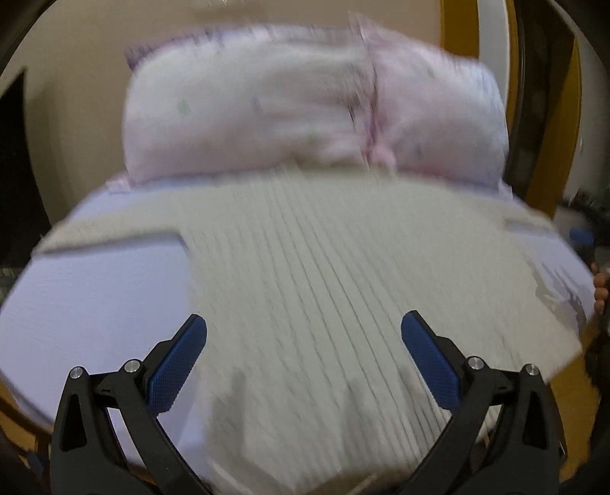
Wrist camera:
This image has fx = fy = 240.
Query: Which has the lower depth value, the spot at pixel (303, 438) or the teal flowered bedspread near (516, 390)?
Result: not in this picture
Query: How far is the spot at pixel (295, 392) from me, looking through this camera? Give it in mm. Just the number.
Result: 136
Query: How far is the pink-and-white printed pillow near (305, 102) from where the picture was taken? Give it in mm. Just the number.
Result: 334
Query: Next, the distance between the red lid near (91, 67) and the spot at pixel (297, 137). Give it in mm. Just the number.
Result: not in view
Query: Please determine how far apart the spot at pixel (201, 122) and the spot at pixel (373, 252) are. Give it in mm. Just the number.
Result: 320
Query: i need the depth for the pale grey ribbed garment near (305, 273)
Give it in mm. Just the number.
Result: 230
